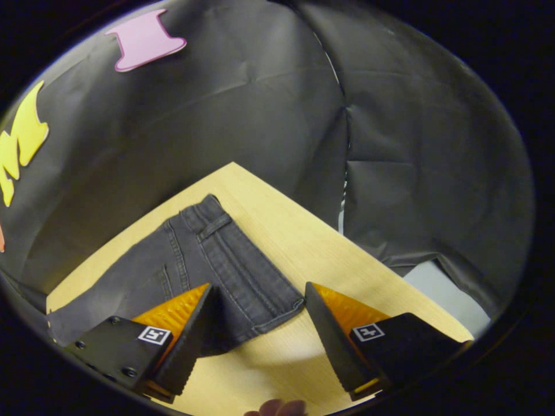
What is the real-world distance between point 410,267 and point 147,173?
1180 millimetres

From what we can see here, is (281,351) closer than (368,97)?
Yes

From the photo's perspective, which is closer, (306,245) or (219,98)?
(306,245)

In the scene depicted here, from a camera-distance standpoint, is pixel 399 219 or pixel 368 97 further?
pixel 399 219

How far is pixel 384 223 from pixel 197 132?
78.8cm

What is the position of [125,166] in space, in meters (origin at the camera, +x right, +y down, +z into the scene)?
(-0.337, -0.111, 0.303)

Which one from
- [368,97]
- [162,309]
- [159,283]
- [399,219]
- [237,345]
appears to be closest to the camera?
[162,309]

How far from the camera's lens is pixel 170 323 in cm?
7.3

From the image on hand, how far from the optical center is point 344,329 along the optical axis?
7.4 cm

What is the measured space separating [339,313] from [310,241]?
0.100m

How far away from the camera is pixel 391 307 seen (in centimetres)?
11.3

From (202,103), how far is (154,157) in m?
0.179

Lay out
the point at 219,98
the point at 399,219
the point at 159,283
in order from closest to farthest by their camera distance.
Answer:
1. the point at 159,283
2. the point at 219,98
3. the point at 399,219

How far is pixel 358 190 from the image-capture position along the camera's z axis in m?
0.691

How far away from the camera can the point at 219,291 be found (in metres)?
0.152

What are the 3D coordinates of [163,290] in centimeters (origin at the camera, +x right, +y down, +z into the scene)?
(-12.4, 10.6, 15.8)

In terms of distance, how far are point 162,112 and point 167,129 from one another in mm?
48

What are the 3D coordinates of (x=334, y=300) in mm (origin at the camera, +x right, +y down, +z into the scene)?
(42, 73, 111)

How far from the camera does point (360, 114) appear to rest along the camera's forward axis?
526 millimetres

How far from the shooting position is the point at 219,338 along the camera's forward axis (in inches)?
4.59

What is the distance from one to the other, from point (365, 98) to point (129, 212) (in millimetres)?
815

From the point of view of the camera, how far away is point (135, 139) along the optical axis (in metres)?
0.289

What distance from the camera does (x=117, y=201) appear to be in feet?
1.056
